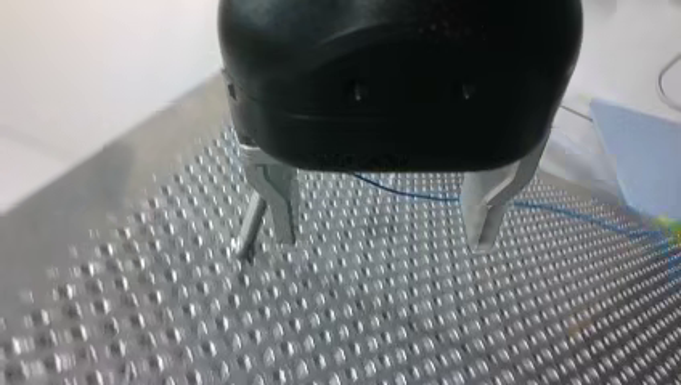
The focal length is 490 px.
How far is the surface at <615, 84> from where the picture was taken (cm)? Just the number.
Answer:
122.6
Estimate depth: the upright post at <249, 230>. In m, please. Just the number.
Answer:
0.327
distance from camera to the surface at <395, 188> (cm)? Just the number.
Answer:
51.8
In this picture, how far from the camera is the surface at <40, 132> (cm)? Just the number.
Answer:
140.3
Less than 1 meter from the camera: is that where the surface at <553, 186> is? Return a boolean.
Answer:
True
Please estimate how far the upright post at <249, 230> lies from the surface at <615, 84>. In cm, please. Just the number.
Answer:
120.8
